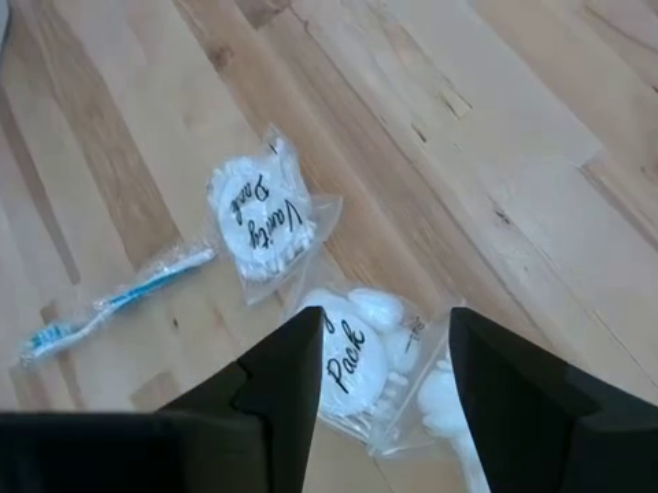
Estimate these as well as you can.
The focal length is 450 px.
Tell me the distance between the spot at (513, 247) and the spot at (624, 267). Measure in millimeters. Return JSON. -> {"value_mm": 61}
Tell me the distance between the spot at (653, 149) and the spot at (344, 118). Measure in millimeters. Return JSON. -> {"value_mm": 194}
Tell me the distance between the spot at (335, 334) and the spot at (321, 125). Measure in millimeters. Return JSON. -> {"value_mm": 152}
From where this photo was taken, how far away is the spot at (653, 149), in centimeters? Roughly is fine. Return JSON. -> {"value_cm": 25}
